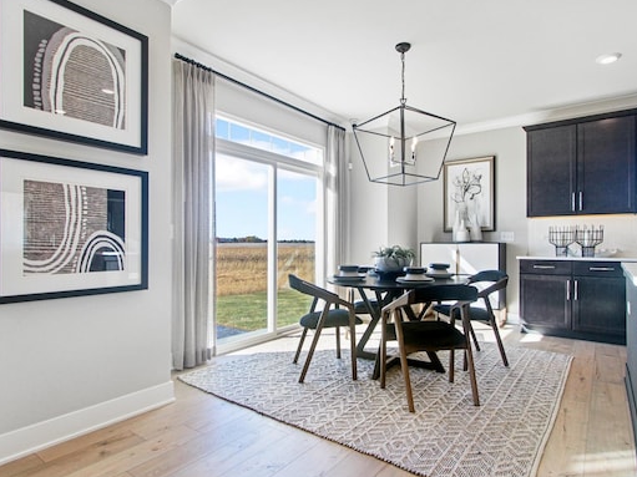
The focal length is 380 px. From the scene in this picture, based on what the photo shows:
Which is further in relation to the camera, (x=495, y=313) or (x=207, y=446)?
(x=495, y=313)

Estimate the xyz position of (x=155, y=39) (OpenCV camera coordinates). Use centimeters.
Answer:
(-108, -133, 265)

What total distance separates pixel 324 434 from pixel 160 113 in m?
2.31

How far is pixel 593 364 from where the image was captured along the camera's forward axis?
3.17m

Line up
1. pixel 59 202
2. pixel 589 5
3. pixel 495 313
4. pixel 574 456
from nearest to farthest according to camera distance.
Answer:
pixel 574 456 → pixel 59 202 → pixel 589 5 → pixel 495 313

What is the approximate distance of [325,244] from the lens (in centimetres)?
501

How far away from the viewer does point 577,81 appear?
12.3 feet

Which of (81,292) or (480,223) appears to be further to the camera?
(480,223)

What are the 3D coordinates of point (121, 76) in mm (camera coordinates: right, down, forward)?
(-1198, -992, 2449)

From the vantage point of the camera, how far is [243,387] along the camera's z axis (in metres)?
2.85

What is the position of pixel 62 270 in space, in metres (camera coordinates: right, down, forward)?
(-1.39, 0.18, 2.18)

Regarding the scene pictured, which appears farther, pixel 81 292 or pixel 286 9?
pixel 286 9

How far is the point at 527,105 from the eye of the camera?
443 cm

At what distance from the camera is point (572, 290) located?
396 cm

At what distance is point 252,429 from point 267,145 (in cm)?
300

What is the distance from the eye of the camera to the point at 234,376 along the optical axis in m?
3.09

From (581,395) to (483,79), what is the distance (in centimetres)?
301

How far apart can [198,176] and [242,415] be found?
2013 mm

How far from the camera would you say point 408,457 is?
185 centimetres

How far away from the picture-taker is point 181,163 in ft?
10.7

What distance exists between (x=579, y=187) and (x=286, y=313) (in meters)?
3.73

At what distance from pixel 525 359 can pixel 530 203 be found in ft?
6.79

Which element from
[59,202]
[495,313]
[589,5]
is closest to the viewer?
[59,202]
